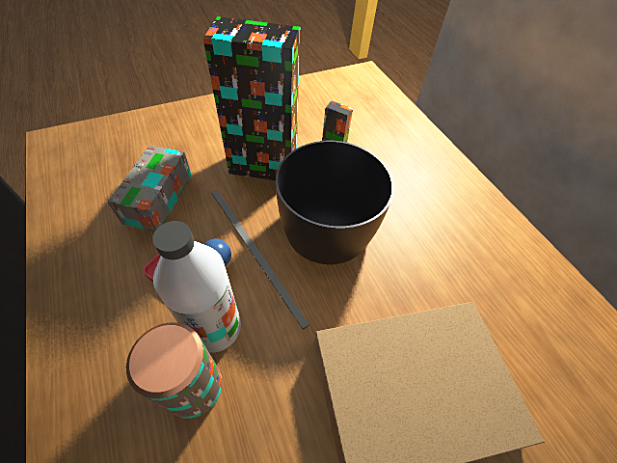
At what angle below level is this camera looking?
55°
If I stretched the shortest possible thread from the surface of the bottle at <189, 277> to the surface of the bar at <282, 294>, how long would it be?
5.9cm
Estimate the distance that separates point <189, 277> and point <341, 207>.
31.3cm
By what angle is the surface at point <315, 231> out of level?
89°
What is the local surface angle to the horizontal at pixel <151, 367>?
0°
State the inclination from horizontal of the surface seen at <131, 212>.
90°
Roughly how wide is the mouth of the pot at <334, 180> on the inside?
15.0cm
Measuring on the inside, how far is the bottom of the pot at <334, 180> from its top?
10.0cm
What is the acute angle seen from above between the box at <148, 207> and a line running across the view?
77°
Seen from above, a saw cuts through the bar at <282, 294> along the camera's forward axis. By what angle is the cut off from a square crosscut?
56°
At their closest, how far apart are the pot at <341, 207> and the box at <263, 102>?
3.3cm
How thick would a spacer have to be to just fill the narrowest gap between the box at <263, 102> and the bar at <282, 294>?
4.2cm
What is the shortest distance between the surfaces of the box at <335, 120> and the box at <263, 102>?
6.1cm
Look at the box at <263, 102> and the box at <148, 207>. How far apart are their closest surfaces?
6.2cm
